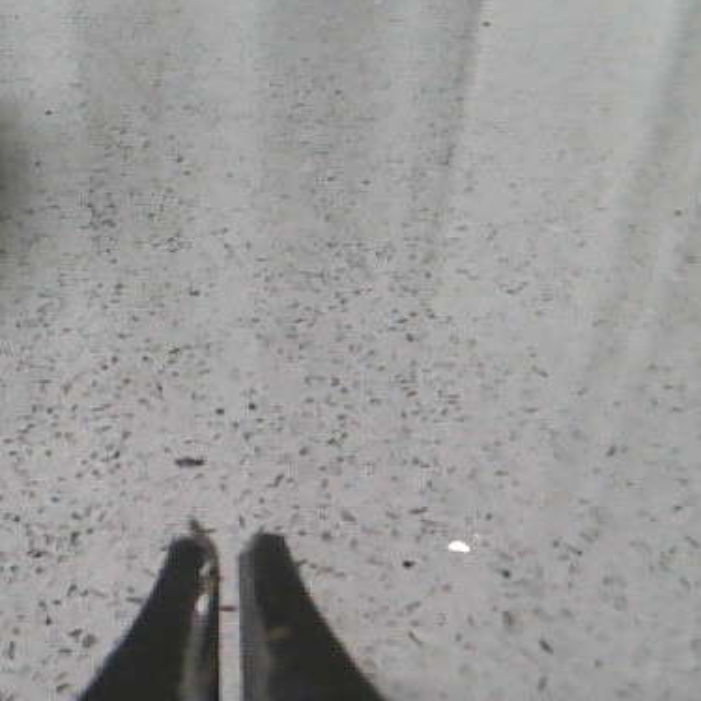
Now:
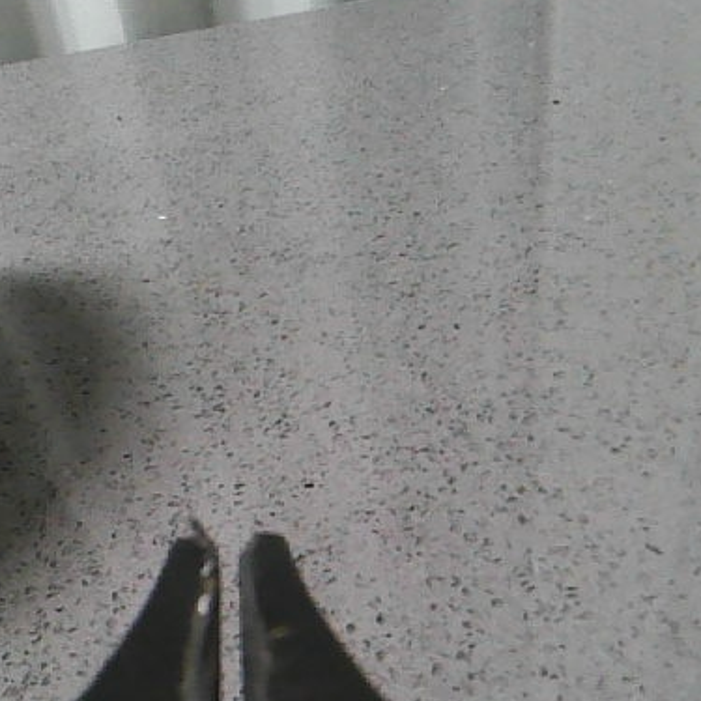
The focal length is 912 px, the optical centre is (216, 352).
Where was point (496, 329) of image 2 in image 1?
[405, 188]
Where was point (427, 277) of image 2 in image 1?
[342, 141]
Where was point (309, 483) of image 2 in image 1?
[195, 291]
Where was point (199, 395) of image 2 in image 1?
[88, 210]
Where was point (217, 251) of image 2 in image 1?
[128, 98]
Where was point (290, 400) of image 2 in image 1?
[186, 224]
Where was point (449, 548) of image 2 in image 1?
[333, 354]
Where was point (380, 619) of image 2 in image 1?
[252, 406]
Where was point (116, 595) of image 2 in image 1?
out of view
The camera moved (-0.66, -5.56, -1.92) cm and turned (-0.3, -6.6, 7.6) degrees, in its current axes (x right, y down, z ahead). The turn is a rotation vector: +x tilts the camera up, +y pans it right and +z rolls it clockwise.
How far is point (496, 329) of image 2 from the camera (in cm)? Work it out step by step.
In image 1: (405, 188)
Lens distortion: small
Without the rotation = (405, 188) rotated by (0.3, 6.6, -7.6) degrees = (493, 147)
Shift in y = 147 - 329 = -182 px
Pixels from centre = 147 - 352 = -205 px
Depth = (focal length × move down - pixels from centre × move ahead) / shift = (912 × (-5.56) - (-205) × (-1.92)) / (-182) = (-5070.72 - 393.6) / (-182) = -5464.32 / (-182) = 30.0 cm
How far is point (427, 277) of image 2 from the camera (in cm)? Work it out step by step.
In image 1: (342, 141)
Lens distortion: small
Without the rotation = (342, 141) rotated by (0.3, 6.6, -7.6) degrees = (421, 109)
Shift in y = 109 - 277 = -168 px
Pixels from centre = 109 - 352 = -243 px
Depth = (focal length × move down - pixels from centre × move ahead) / shift = (912 × (-5.56) - (-243) × (-1.92)) / (-168) = (-5070.72 - 466.56) / (-168) = -5537.28 / (-168) = 33.0 cm
